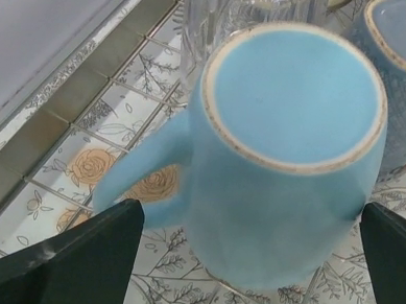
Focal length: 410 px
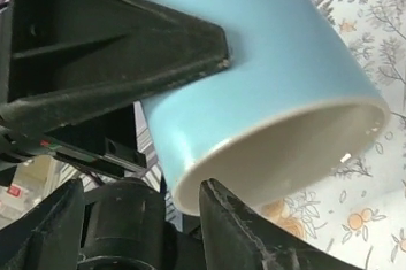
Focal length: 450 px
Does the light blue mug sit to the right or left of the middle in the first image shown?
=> Right
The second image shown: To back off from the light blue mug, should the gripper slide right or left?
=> Left
